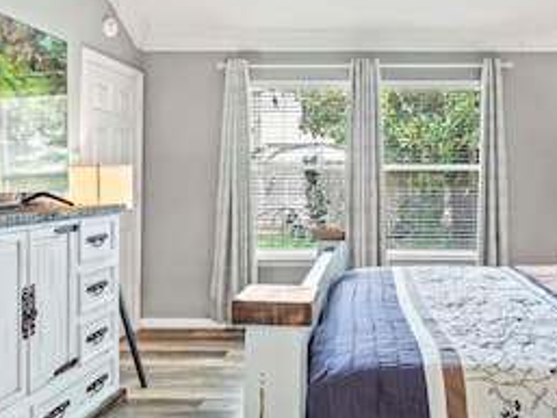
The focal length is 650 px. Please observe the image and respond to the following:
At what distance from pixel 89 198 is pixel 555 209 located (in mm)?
3340

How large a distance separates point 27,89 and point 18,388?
1367 millimetres

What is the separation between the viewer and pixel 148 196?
5.33 m

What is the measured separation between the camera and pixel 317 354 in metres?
1.84

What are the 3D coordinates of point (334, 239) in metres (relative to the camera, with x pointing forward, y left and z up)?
(3.51, -0.32, -0.16)

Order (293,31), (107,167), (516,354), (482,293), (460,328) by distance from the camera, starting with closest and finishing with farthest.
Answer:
(516,354) < (460,328) < (482,293) < (107,167) < (293,31)

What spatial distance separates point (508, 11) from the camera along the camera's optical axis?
4571mm

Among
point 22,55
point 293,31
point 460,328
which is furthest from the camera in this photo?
point 293,31

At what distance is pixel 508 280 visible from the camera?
297 cm

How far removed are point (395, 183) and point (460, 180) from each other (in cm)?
52

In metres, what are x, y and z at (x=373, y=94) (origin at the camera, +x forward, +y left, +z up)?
(4.92, -0.75, 0.88)

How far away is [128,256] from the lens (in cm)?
511

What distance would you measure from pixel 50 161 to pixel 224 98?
1.92 metres

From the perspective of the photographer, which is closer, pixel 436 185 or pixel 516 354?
pixel 516 354

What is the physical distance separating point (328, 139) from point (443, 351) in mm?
3604

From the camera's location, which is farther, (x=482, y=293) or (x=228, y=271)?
(x=228, y=271)

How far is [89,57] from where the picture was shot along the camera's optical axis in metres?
4.34

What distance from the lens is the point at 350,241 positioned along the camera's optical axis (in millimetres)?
4946

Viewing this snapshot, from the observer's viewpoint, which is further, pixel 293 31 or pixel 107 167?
pixel 293 31

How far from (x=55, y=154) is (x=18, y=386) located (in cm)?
127

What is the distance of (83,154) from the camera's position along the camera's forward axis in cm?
429

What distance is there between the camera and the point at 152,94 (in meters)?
5.27

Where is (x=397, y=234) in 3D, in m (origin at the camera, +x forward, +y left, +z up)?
(5.15, -0.98, -0.21)
